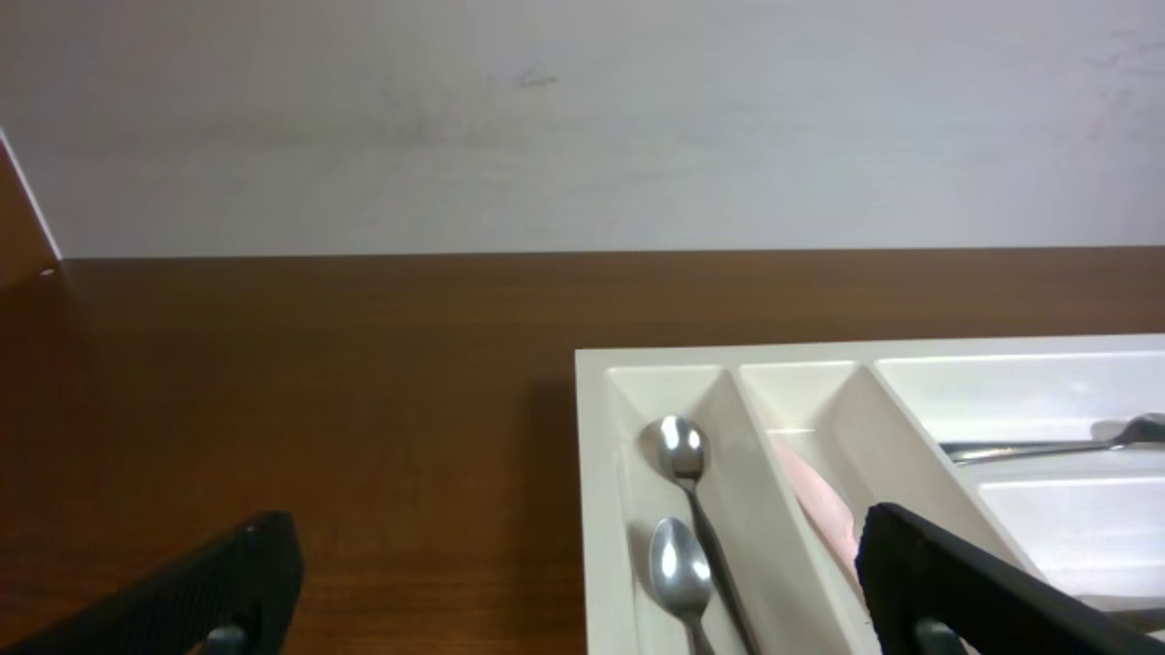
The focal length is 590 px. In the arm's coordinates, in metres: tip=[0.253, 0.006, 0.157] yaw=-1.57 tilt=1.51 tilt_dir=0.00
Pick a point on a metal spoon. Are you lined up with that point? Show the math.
Metal spoon: at (1131, 435)
Where the gripper would land if lowered vertically: below the picture
Offset right in the picture ≈ 0.329 m
Offset up in the picture ≈ 0.211 m
Picture right, in the arm's axes = (cos(yaw), sin(yaw)) = (cos(-1.57), sin(-1.57)) = (0.001, -1.000)
Picture up, in the arm's axes = (-sin(yaw), cos(yaw)) = (1.000, 0.001)
Move = offset right * picture right + offset up * picture up = 0.329 * (0.001, -1.000) + 0.211 * (1.000, 0.001) = (0.211, -0.329) m
Goal = tip + move = (0.253, 0.006) + (0.211, -0.329) = (0.464, -0.323) m
Distance to move = sqrt(0.211^2 + (-0.329)^2) = 0.391 m
Lined up (within 0.02 m)? 0.391 >= 0.02, so no
